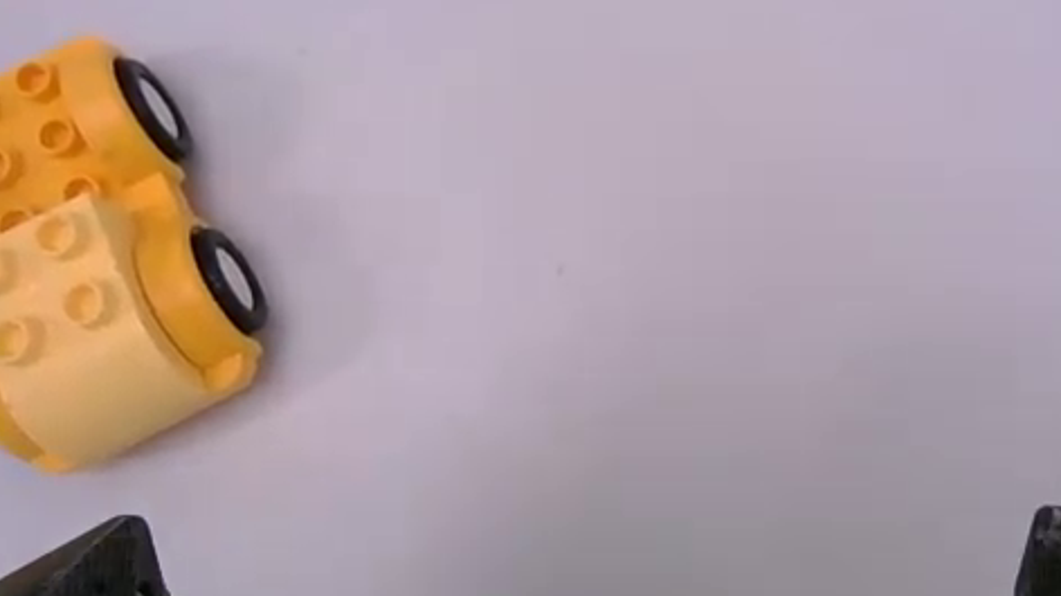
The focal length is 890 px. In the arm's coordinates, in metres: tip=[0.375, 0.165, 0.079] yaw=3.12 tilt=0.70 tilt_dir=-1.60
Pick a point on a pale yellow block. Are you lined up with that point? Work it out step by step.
Pale yellow block: pixel (93, 340)
Going straight down, the gripper lands at: (592, 507)
Gap right in the picture ≈ -0.101 m
Gap up in the picture ≈ 0.034 m
Picture right, in the arm's axes = (cos(yaw), sin(yaw)) = (cos(3.12), sin(3.12)) = (-1.000, 0.022)
Picture up, in the arm's axes = (-sin(yaw), cos(yaw)) = (-0.022, -1.000)
Move = gap right * picture right + gap up * picture up = -0.101 * (-1.000, 0.022) + 0.034 * (-0.022, -1.000) = (0.100, -0.036) m
Goal = tip + move = (0.375, 0.165) + (0.100, -0.036) = (0.475, 0.129) m
Distance to move = sqrt(0.100^2 + (-0.036)^2) = 0.106 m
Lined up (within 0.02 m)? 0.106 >= 0.02, so no
